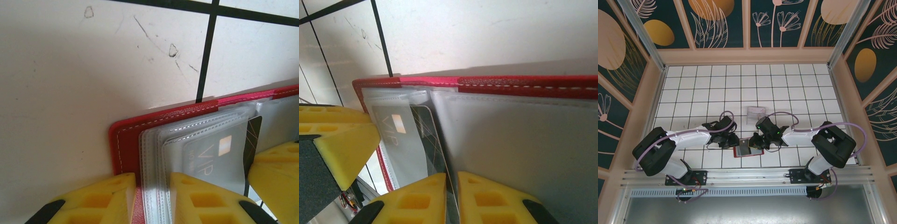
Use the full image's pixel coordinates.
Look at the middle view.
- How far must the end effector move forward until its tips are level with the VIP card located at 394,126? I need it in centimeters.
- about 2.8cm
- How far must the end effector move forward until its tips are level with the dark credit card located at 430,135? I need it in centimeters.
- about 0.9cm
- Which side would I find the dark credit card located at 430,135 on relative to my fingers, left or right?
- left
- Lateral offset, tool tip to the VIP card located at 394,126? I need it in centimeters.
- left by 3.4cm
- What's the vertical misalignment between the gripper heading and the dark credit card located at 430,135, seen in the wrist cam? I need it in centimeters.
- up by 2.2cm
